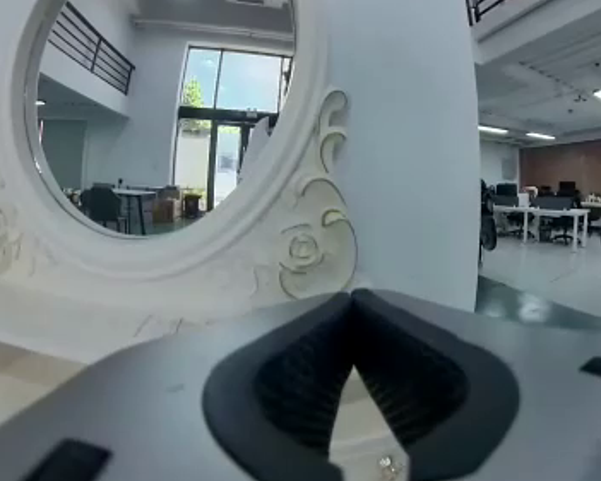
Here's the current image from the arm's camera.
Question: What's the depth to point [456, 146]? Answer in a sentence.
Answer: Relative to the camera, point [456, 146] sits at a depth of 0.427 meters.

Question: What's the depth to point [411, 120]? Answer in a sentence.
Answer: Relative to the camera, point [411, 120] sits at a depth of 0.400 meters.

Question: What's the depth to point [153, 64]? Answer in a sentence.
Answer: Relative to the camera, point [153, 64] sits at a depth of 0.326 meters.

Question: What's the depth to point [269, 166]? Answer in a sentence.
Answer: Relative to the camera, point [269, 166] sits at a depth of 0.321 meters.

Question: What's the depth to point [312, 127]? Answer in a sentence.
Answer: Relative to the camera, point [312, 127] sits at a depth of 0.319 meters.

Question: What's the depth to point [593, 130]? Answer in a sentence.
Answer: Relative to the camera, point [593, 130] sits at a depth of 2.910 meters.

